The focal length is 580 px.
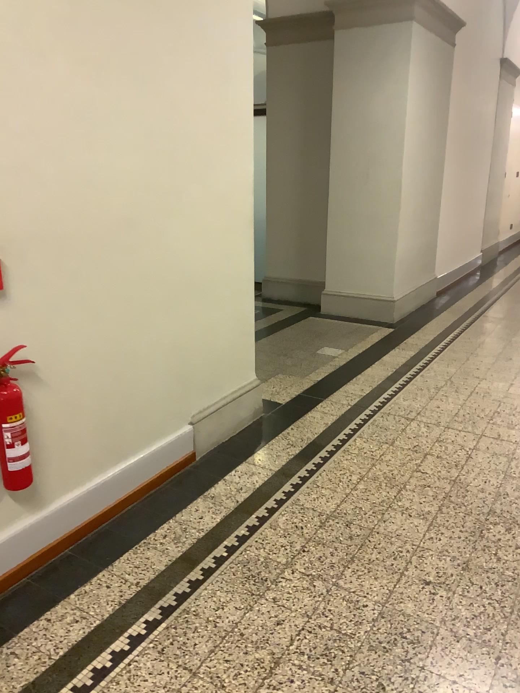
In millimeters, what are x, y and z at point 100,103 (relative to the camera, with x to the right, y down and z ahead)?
(-625, -930, 2266)

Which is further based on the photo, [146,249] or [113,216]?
[146,249]

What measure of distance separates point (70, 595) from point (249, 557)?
2.28 ft

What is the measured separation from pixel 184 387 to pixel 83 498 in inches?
31.1

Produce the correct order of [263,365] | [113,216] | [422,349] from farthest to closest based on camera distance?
[422,349], [263,365], [113,216]

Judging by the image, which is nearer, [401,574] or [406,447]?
[401,574]

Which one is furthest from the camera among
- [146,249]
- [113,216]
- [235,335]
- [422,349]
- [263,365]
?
[422,349]

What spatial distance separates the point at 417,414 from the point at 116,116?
2.49 metres

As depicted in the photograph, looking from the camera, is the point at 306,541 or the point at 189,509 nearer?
the point at 306,541

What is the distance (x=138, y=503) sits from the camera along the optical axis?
8.85ft

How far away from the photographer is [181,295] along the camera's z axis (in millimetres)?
2898

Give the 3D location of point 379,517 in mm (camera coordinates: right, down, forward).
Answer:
(545, 807, 2604)

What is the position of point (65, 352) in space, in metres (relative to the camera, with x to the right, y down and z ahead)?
(-0.78, 0.05, 2.31)

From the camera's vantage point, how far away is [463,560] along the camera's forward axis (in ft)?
7.58

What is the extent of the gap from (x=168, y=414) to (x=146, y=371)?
0.31 metres

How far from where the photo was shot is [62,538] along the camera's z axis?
7.82 ft

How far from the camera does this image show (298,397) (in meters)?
3.91

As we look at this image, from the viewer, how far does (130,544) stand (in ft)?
7.92

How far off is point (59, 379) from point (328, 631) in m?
1.37

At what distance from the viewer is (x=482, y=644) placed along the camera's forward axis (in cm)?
192

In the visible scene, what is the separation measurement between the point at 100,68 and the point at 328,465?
84.7 inches

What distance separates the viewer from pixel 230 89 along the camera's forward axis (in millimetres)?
3002

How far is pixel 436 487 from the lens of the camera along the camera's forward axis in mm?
2832
